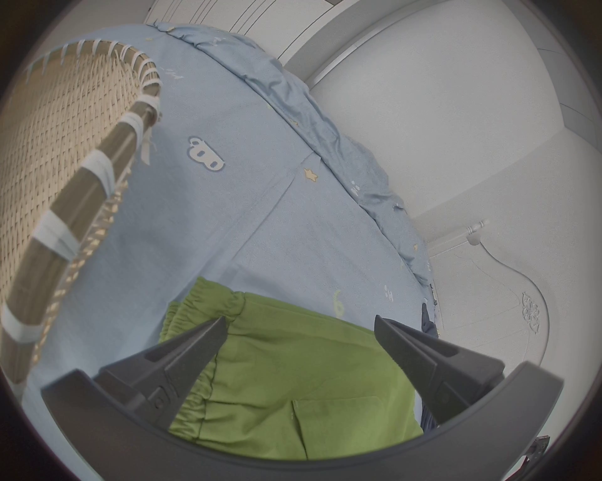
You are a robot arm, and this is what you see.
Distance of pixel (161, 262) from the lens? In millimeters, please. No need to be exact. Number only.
88
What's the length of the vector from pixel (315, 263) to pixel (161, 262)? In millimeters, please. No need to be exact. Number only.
159
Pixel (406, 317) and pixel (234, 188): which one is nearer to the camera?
pixel (234, 188)
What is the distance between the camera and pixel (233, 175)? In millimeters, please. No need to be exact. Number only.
164
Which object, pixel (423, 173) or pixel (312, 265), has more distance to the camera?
pixel (423, 173)
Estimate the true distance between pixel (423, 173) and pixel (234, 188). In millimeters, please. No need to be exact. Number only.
1646
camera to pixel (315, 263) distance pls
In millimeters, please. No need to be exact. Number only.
199
